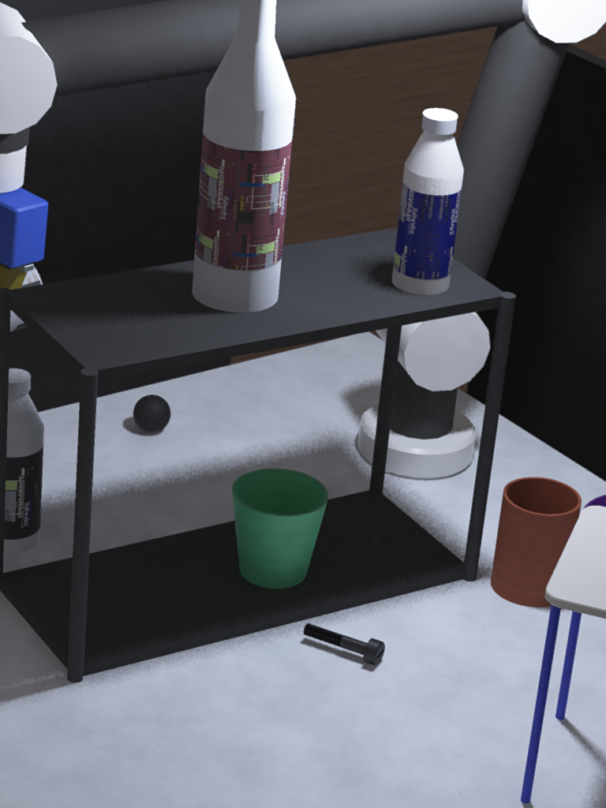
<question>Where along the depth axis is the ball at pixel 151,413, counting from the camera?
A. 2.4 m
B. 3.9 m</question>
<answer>A</answer>
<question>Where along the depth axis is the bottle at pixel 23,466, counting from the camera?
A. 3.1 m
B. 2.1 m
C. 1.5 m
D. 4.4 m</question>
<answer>B</answer>
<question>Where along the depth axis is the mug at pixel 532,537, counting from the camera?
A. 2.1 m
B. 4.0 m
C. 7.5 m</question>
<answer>A</answer>
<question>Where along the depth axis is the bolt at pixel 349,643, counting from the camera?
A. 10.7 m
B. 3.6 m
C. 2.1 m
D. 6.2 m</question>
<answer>C</answer>
